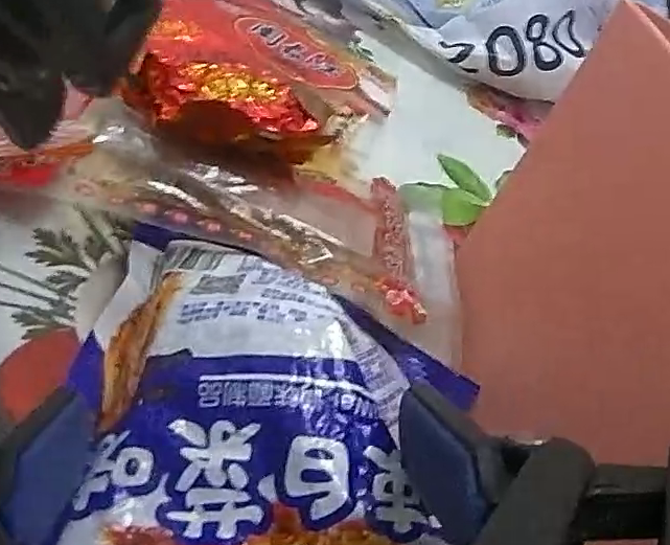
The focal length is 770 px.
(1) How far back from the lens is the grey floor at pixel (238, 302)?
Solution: I'd need a view that shows the grey floor, and this one doesn't.
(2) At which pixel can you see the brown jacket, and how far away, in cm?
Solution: I can't find the brown jacket in this picture.
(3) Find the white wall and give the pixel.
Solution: This image doesn't seem to have a white wall in it.
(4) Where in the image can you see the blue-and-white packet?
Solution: (230, 413)
